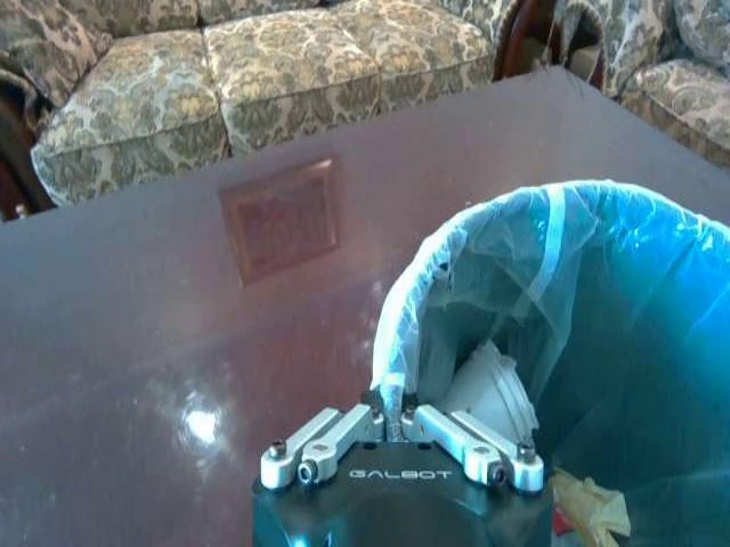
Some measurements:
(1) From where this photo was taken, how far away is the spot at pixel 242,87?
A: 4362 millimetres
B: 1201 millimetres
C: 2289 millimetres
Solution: B
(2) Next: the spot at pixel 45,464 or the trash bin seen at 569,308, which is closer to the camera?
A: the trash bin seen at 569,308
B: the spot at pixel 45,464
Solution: A
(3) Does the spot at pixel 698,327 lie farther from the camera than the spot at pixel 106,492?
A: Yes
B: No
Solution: B
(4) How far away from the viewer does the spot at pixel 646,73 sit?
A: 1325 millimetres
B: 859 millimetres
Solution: A
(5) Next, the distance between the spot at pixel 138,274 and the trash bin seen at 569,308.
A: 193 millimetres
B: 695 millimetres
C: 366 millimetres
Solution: B
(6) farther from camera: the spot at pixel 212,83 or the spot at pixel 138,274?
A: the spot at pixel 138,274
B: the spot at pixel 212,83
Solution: B
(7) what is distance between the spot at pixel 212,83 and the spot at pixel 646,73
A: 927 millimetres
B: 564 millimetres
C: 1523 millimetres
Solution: C
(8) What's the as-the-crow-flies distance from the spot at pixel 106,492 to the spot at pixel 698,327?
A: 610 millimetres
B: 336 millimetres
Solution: A
